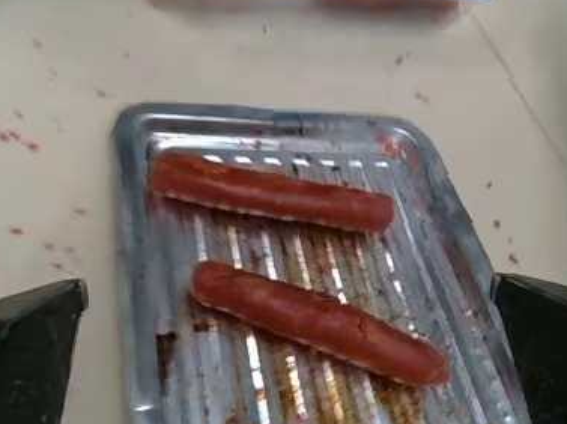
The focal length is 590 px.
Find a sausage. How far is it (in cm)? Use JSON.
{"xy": [301, 314], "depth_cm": 18.7}
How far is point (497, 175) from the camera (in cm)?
28.7
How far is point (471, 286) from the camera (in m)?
0.229
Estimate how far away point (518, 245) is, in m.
0.264
